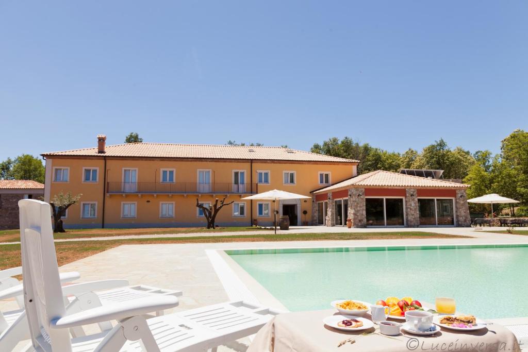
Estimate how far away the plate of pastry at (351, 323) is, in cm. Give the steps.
Endpoints: (323, 321), (374, 326)
Physical size ~ 23.2 cm
Size in pixels = sqrt((374 - 323)**2 + (326 - 321)**2) = 51 px
Focal length ~ 340 px
Depth = focal length * physical size / size in pixels = 340 * 23.2 / 51 = 154.7 cm
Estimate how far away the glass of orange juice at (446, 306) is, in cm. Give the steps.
Endpoints: (435, 305), (456, 305)
Physical size ~ 10.5 cm
Size in pixels = 456 - 435 = 21 px
Depth = focal length * physical size / size in pixels = 340 * 10.5 / 21 = 170.0 cm
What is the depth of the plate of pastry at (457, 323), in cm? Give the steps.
Endpoints: (434, 322), (486, 323)
Physical size ~ 23.4 cm
Size in pixels = sqrt((486 - 434)**2 + (323 - 322)**2) = 52 px
Depth = focal length * physical size / size in pixels = 340 * 23.4 / 52 = 153.0 cm
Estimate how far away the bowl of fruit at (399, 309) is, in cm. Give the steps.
Endpoints: (376, 304), (422, 305)
Physical size ~ 23.5 cm
Size in pixels = sqrt((422 - 376)**2 + (305 - 304)**2) = 46 px
Depth = focal length * physical size / size in pixels = 340 * 23.5 / 46 = 173.7 cm
